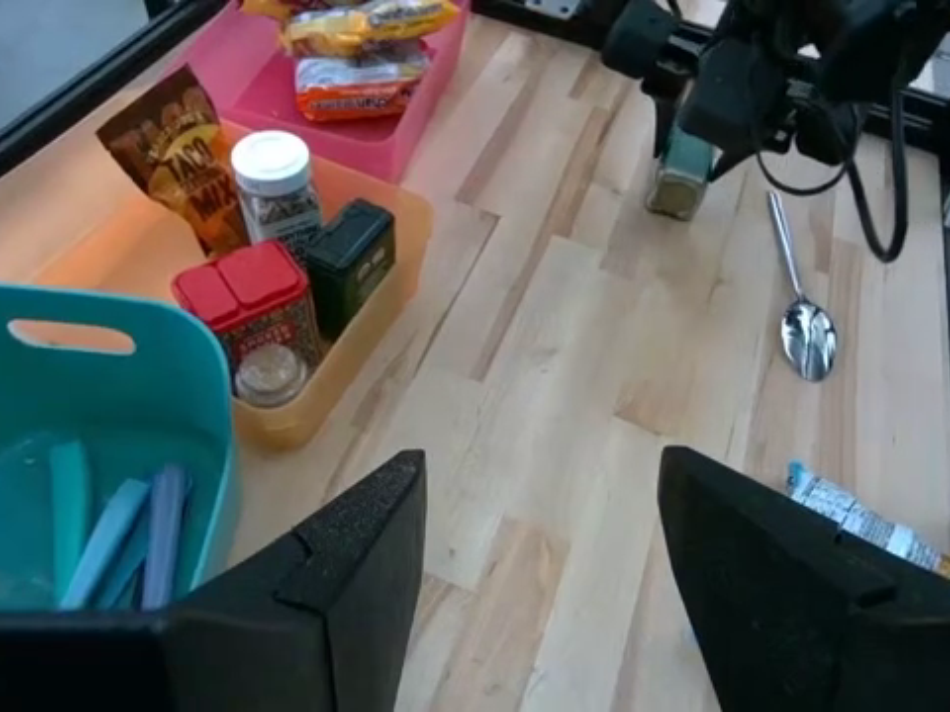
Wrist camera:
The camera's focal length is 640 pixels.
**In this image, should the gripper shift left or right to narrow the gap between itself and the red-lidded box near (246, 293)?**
left

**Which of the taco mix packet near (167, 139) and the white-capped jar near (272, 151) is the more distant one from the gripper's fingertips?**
taco mix packet

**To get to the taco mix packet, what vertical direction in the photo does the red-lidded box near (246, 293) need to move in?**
up

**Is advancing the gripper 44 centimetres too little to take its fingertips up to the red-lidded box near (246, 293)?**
no

